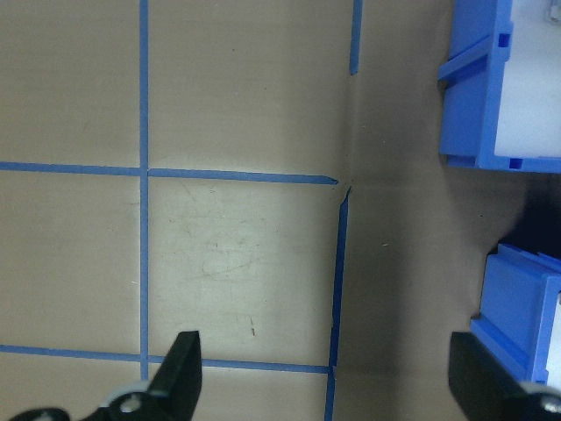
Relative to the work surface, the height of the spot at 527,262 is 58 mm.
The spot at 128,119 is 0 mm above the work surface.
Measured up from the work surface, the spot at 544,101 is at 24 mm.
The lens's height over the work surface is 477 mm.
